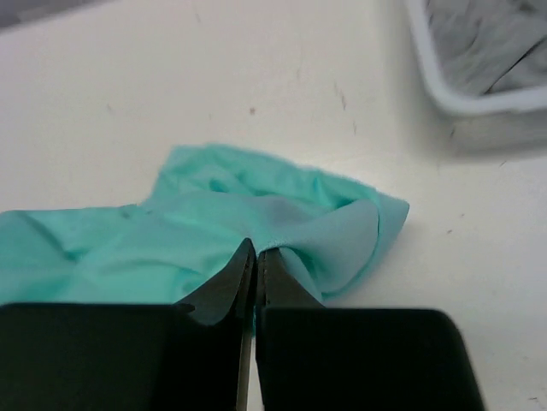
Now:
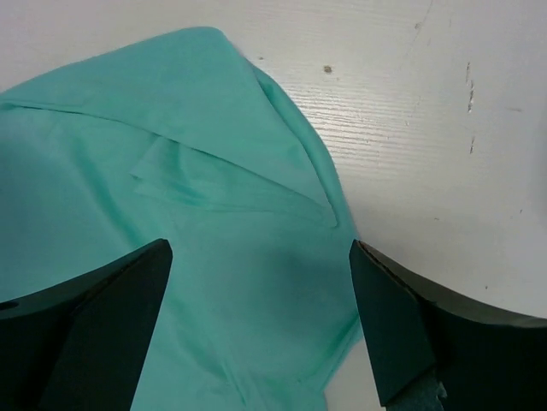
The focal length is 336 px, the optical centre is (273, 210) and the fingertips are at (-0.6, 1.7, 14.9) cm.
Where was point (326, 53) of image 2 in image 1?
[248, 103]
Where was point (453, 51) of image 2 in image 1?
[323, 79]
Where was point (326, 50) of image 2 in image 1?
[248, 101]
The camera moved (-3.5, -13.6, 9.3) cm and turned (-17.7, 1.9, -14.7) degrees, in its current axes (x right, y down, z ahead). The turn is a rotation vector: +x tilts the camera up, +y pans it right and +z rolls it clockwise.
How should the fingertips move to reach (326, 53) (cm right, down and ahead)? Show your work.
In image 1: (248, 103)
Lens distortion: small
Corrected for the turn = (248, 103) rotated by (17.7, -1.9, 14.7) degrees = (279, -33)
Disparity in y = -33 - 53 = -86 px
Pixels from centre = -33 - 210 = -243 px
Depth = (focal length × move down - pixels from centre × move ahead) / disparity = (336 × (-13.6) - (-243) × 9.3) / (-86) = (-4569.6 - (-2259.9)) / (-86) = -2309.7 / (-86) = 26.9 cm
Right of the camera = (x - centre x) × depth / focal length = (326 - 273) × 26.9 / 336 = 4.2 cm
Down from the camera = (y - centre y) × depth / focal length = (53 - 210) × 26.9 / 336 = -12.6 cm
From the fingertips = (right, down, depth) - fingertips = (4.2, -12.6, 26.9) - (-0.6, 1.7, 14.9) = (4.8, -14.3, 12.0) cm
Between the fingers? no
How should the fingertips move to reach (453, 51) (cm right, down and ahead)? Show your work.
In image 1: (323, 79)
Lens distortion: small
Corrected for the turn = (323, 79) rotated by (17.7, -1.9, 14.7) degrees = (372, -39)
Disparity in y = -39 - 51 = -90 px
Pixels from centre = -39 - 210 = -249 px
Depth = (focal length × move down - pixels from centre × move ahead) / disparity = (336 × (-13.6) - (-249) × 9.3) / (-90) = (-4569.6 - (-2315.7)) / (-90) = -2253.9 / (-90) = 25.0 cm
Right of the camera ≈ 13.6 cm
Down from the camera ≈ -12.0 cm
From the fingertips = (right, down, depth) - fingertips = (13.6, -12.0, 25.0) - (-0.6, 1.7, 14.9) = (14.2, -13.7, 10.1) cm
Between the fingers? no
